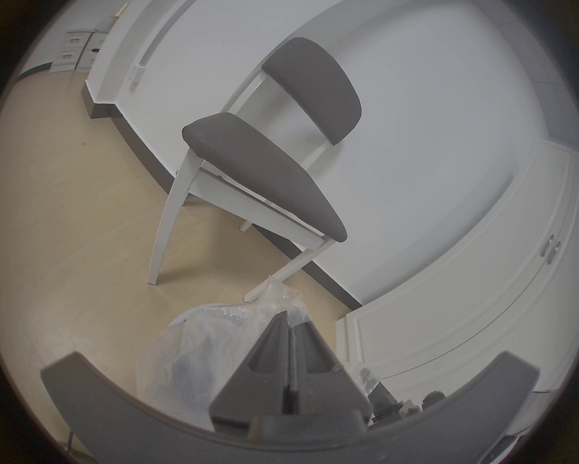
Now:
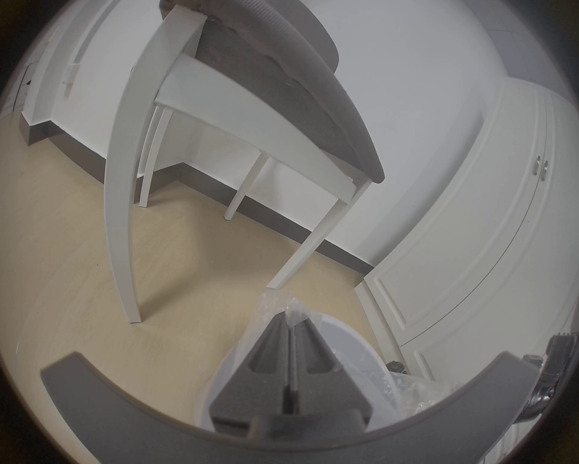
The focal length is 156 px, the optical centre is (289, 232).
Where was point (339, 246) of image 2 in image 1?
[333, 279]
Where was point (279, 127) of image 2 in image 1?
[250, 206]
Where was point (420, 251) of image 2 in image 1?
[402, 306]
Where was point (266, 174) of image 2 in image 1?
hidden
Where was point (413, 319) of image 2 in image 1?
[371, 366]
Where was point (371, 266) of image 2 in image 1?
[360, 305]
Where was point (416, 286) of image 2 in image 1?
[385, 337]
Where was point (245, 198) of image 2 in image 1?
hidden
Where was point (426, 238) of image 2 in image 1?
[411, 295]
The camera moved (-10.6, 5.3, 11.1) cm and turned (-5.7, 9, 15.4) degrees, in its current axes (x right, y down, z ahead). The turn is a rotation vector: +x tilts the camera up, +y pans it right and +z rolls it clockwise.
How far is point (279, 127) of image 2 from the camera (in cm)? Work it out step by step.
Same point in image 1: (250, 206)
Lens distortion: too large to triangulate
Depth ≈ 12.6 cm
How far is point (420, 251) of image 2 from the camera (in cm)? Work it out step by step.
Same point in image 1: (402, 306)
Lens distortion: too large to triangulate
Depth ≈ 56.4 cm
